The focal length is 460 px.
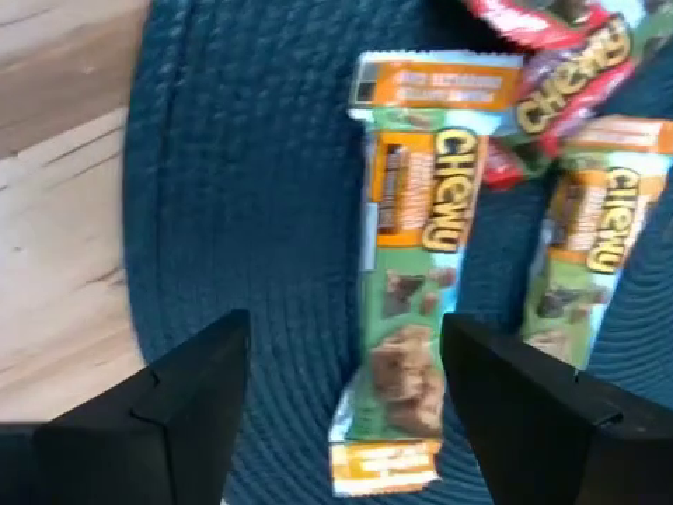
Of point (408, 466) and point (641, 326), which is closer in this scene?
point (408, 466)

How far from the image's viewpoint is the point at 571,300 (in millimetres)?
165

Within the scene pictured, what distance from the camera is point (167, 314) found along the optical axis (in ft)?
0.440

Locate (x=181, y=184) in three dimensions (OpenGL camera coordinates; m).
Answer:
(-0.042, 0.018, -0.121)

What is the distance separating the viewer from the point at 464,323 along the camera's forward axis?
0.324 ft

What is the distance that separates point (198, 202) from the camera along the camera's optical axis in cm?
12.4

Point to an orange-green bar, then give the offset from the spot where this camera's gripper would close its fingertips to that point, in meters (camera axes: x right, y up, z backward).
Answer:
(412, 274), offset (0.018, 0.013, -0.028)

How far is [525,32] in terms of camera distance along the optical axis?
4.73 inches

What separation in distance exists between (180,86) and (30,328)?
80 mm

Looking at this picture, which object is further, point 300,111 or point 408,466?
point 408,466

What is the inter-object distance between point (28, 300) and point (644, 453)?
5.41 inches

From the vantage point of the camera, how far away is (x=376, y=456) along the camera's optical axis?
0.539ft

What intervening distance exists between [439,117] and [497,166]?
0.084ft

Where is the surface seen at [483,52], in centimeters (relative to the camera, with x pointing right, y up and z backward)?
(3.8, 5.3, -12.2)

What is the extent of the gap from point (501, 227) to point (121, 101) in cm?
12.4

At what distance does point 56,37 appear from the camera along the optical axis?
100 mm

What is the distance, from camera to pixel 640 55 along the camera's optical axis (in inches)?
5.18
